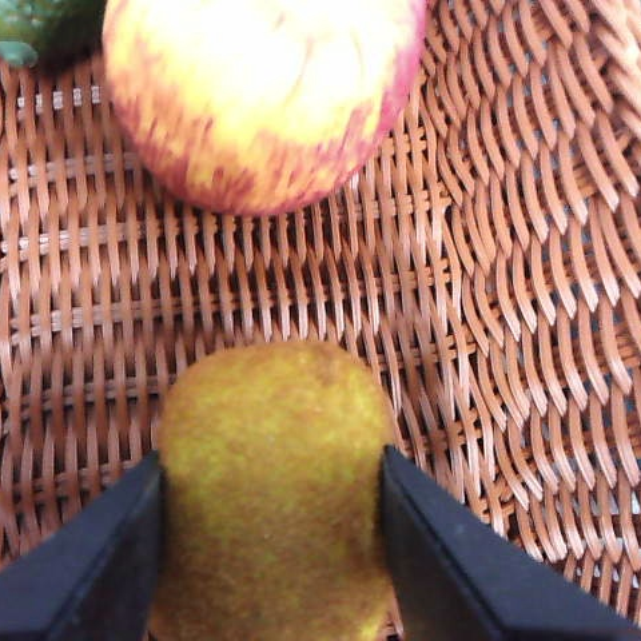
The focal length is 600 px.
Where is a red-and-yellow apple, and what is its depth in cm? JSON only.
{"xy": [265, 95], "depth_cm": 11.7}
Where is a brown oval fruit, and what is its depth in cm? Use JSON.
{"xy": [273, 496], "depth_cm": 10.8}
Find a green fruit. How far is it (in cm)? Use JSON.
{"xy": [23, 20], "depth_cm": 14.7}
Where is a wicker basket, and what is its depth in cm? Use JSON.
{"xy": [532, 335], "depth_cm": 15.8}
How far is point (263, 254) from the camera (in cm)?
17.3
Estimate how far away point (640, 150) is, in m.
0.136
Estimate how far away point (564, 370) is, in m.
0.150
